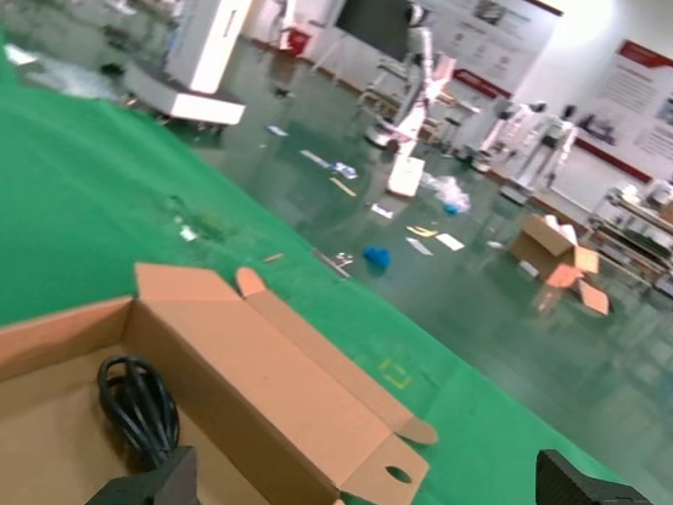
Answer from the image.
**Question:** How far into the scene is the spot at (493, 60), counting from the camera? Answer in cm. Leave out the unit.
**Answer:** 690.5

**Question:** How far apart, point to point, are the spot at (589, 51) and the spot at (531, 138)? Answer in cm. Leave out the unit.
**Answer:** 129.9

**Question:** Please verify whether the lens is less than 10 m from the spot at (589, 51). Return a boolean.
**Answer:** true

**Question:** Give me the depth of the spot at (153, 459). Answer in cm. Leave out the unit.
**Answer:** 32.4

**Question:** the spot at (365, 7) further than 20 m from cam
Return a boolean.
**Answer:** false

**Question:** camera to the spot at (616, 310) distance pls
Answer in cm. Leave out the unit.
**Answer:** 450.4

